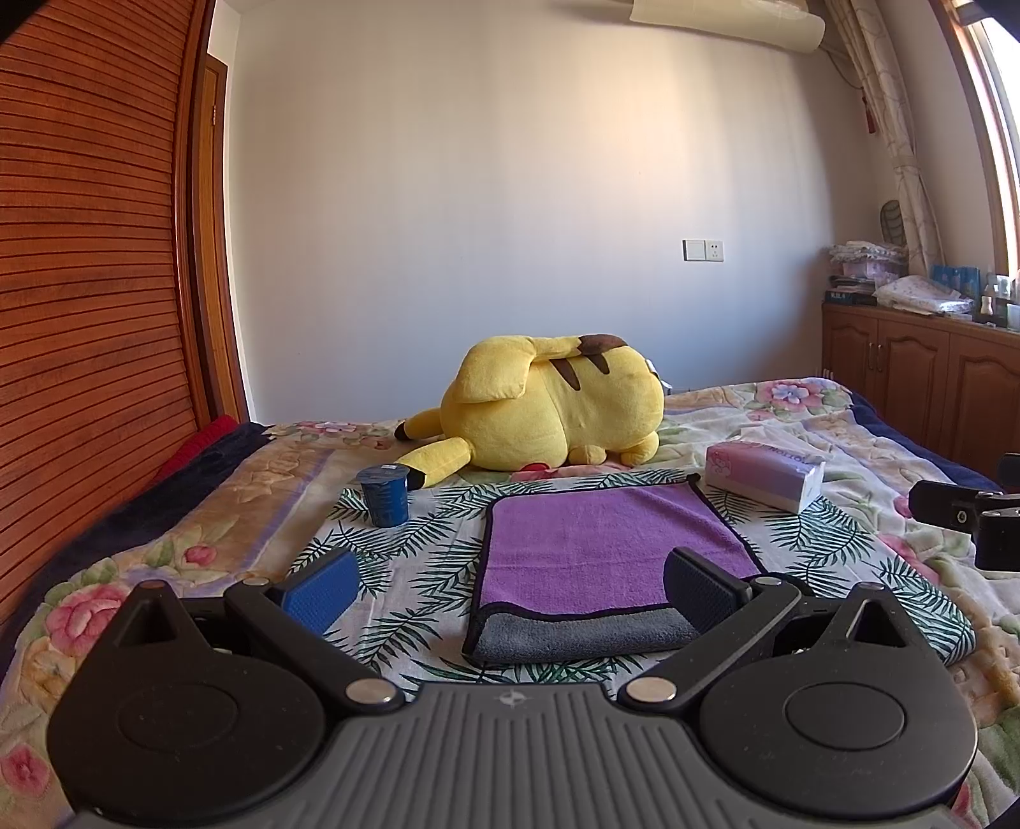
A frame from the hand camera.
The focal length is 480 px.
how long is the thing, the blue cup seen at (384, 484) Estimated 74 millimeters.
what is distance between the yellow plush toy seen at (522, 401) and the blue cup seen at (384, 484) The distance is about 268 millimeters.
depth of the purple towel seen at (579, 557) It's roughly 454 millimeters from the lens.
